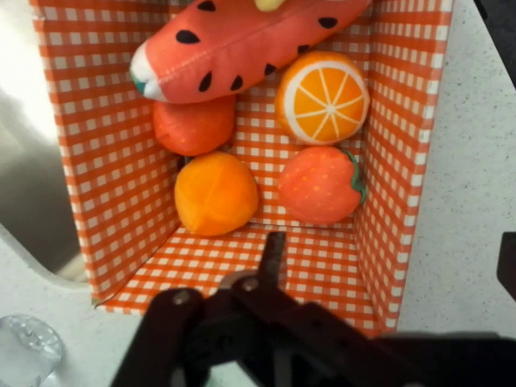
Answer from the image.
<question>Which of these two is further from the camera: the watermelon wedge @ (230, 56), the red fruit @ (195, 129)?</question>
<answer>The red fruit</answer>
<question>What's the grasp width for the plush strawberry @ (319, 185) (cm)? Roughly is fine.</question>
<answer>Approximately 5 centimetres</answer>
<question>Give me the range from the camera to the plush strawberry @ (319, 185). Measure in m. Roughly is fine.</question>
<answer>Approximately 0.24 metres</answer>
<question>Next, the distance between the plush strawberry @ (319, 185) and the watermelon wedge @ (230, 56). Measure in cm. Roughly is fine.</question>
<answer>Approximately 9 centimetres</answer>
